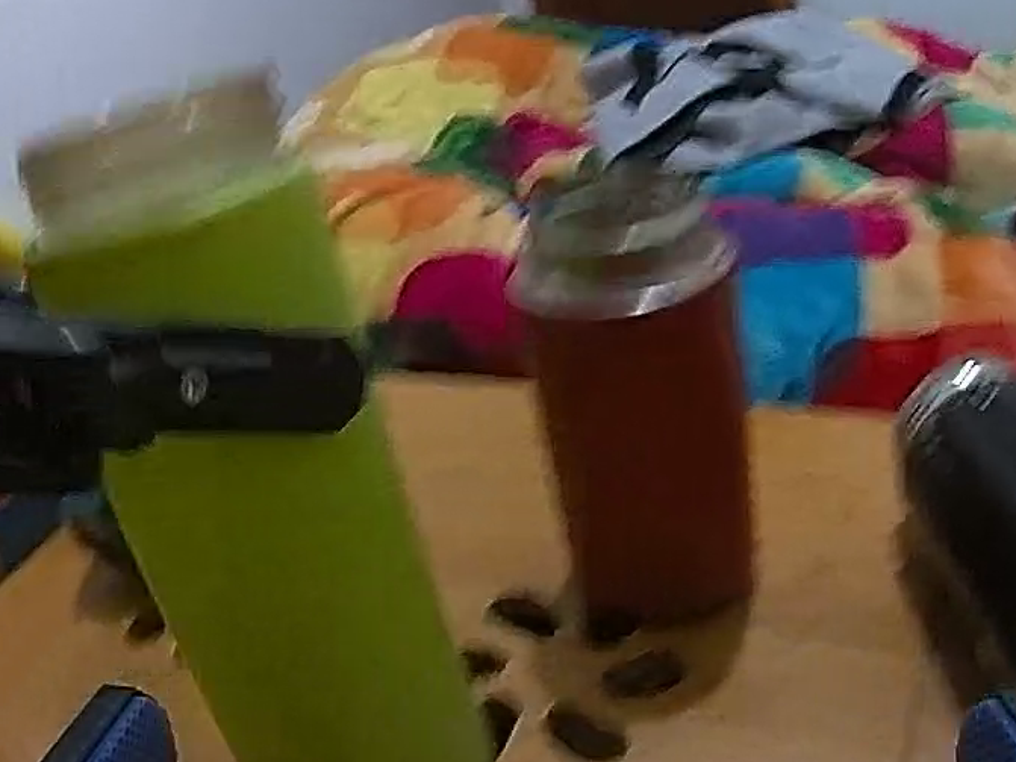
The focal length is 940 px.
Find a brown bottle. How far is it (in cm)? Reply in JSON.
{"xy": [624, 284], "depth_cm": 22.2}
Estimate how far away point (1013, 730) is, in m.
0.103
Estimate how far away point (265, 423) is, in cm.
14.4
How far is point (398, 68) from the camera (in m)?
1.097
